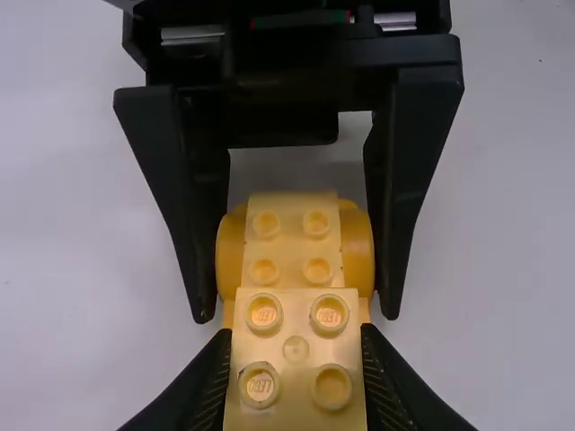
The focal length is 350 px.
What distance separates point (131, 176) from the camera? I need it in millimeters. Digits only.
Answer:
180
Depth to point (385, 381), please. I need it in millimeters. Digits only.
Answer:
65
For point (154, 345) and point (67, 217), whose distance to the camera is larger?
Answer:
point (67, 217)
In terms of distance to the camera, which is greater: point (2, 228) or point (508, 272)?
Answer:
point (2, 228)
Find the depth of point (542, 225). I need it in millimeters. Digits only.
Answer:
155
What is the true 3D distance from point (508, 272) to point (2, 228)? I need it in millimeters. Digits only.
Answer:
233
